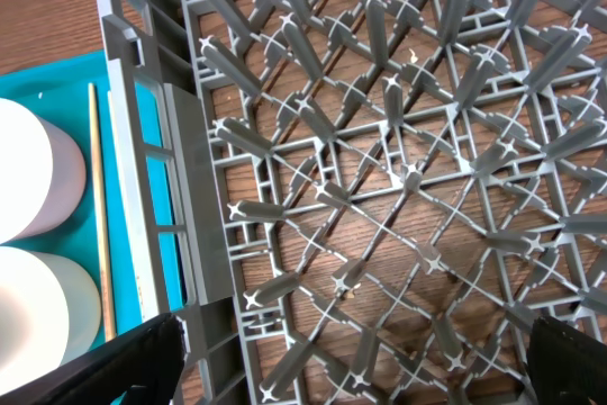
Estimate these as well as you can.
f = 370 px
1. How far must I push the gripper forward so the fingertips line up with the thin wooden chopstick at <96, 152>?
23.9cm
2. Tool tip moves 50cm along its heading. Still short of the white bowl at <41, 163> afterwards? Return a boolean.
false
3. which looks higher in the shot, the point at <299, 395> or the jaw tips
the jaw tips
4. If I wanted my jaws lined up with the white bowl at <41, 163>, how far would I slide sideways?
left: 24.6cm
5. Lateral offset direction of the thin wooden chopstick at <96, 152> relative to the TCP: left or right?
left
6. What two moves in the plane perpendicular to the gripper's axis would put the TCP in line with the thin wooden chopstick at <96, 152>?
left: 23.3cm, down: 2.4cm
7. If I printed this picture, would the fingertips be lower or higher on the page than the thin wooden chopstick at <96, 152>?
lower
